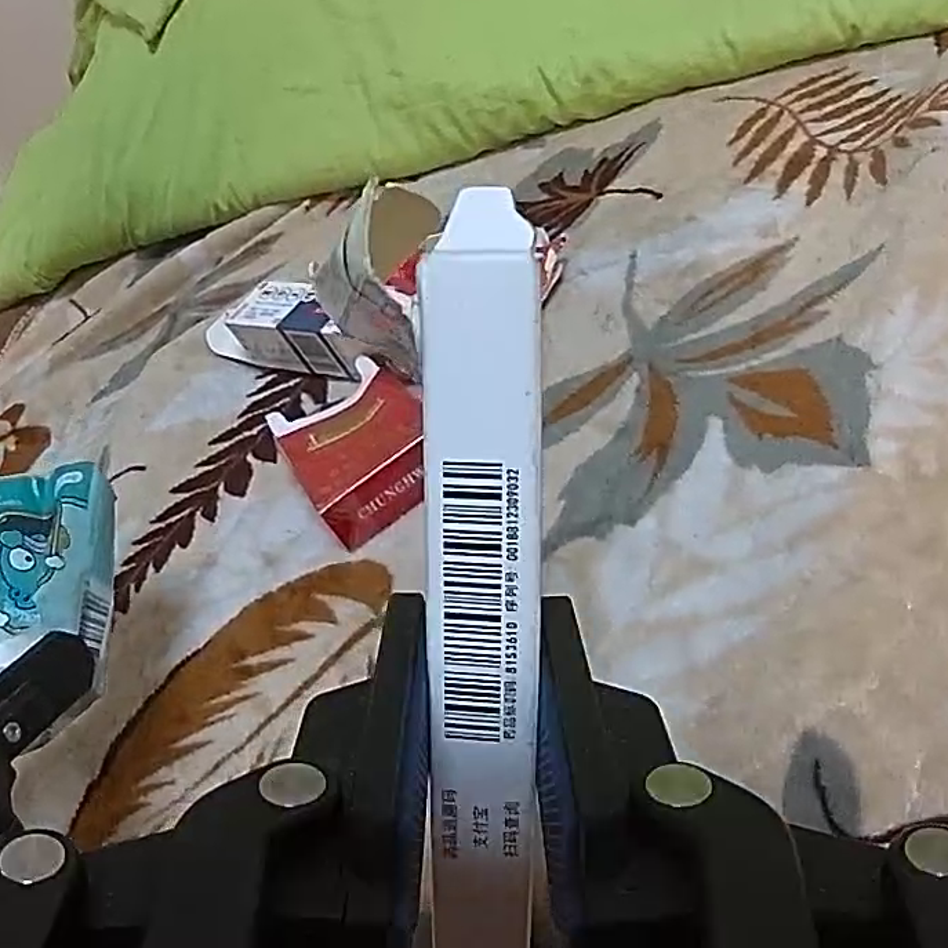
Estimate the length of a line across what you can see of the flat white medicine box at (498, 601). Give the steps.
Real size ≈ 1.2 cm
Opposite edges: (425, 601), (541, 601)
Apparent size = 541 - 425 = 116 px
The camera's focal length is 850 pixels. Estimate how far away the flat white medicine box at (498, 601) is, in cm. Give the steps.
Depth = focal length * real size / apparent size = 850 * 1.2 / 116 = 8.8 cm
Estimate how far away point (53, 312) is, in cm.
69.8
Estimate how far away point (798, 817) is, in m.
0.158
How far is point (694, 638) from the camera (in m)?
0.210
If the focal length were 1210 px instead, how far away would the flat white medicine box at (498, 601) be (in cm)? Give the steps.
Depth = focal length * real size / apparent size = 1210 * 1.2 / 116 = 12.5 cm
